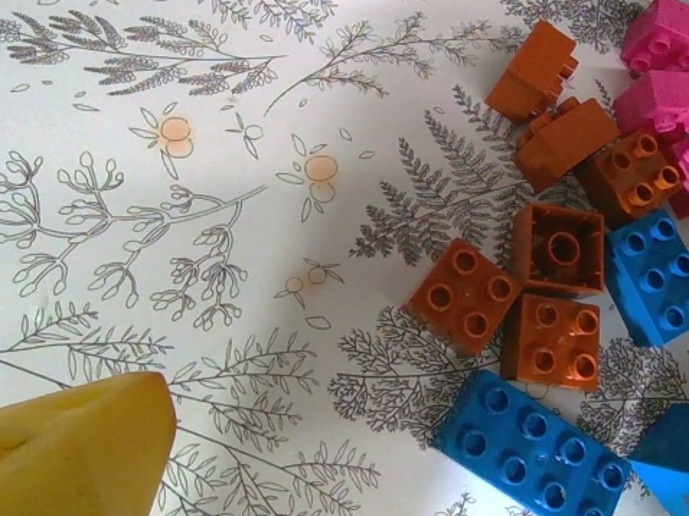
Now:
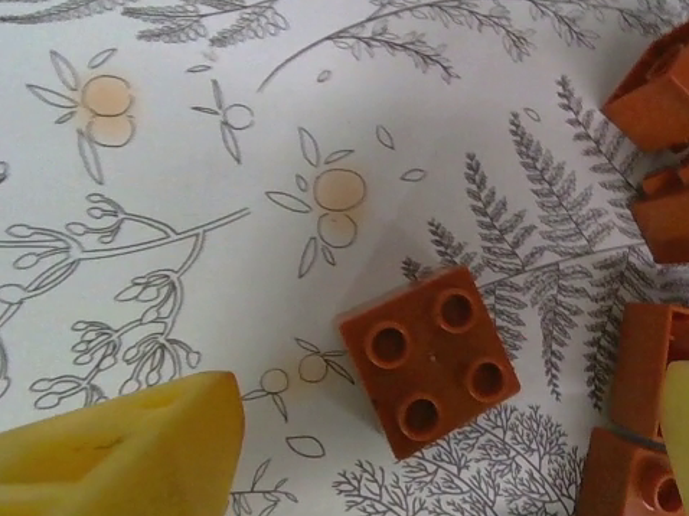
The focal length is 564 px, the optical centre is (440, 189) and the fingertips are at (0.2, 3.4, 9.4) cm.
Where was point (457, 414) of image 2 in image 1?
[413, 296]
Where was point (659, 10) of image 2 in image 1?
[517, 36]
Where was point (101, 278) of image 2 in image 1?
[183, 233]
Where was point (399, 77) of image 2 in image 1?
[350, 98]
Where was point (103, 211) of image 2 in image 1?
[180, 194]
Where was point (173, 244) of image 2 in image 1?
[223, 209]
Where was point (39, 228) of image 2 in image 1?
[145, 207]
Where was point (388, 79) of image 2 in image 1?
[343, 100]
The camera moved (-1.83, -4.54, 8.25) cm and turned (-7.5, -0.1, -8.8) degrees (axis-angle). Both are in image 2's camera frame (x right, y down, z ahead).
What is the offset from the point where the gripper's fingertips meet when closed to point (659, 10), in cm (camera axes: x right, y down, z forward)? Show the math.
Same point in image 1: (517, 36)
Lens distortion: small
Corrected for the turn = (517, 36) rotated by (7.5, 0.1, 8.8) degrees = (551, -32)
Shift in x = 551 − 659 = -108 px
Pixels from centre = 551 − 440 = 111 px
Depth = (focal length × move right − pixels from centre × move ahead) / shift = (564 × (-1.83) − 111 × 8.25) / (-108) = (-1032.12 − 915.75) / (-108) = -1947.87 / (-108) = 18.0 cm
Right of the camera = (x − centre x) × depth / focal length = (659 − 440) × 18.0 / 564 = 7.0 cm
Down from the camera = (y − centre y) × depth / focal length = (10 − 189) × 18.0 / 564 = -5.7 cm
From the fingertips = (right, down, depth) − fingertips = (7.0, -5.7, 18.0) − (0.2, 3.4, 9.4) = (6.8, -9.1, 8.6) cm
Between the fingers? no
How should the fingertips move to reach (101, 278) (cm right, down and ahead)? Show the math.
Same point in image 1: (183, 233)
Lens distortion: small
Corrected for the turn = (183, 233) rotated by (7.5, 0.1, 8.8) degrees = (185, 119)
Shift in y = 119 − 278 = -159 px
Pixels from centre = 119 − 189 = -70 px
Depth = (focal length × move down − pixels from centre × move ahead) / shift = (564 × (-4.54) − (-70) × 8.25) / (-159) = (-2560.56 − (-577.5)) / (-159) = -1983.06 / (-159) = 12.5 cm
Right of the camera = (x − centre x) × depth / focal length = (101 − 440) × 12.5 / 564 = -7.5 cm
Down from the camera = (y − centre y) × depth / focal length = (278 − 189) × 12.5 / 564 = 2.0 cm
From the fingertips = (right, down, depth) − fingertips = (-7.5, 2.0, 12.5) − (0.2, 3.4, 9.4) = (-7.7, -1.4, 3.1) cm
Between the fingers? no
